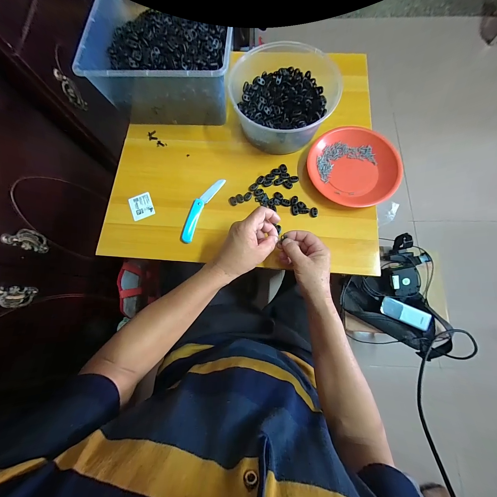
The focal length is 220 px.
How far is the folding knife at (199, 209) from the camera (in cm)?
47.9
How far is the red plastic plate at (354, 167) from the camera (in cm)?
48.1
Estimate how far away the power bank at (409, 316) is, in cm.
63.1
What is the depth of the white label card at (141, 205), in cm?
49.4
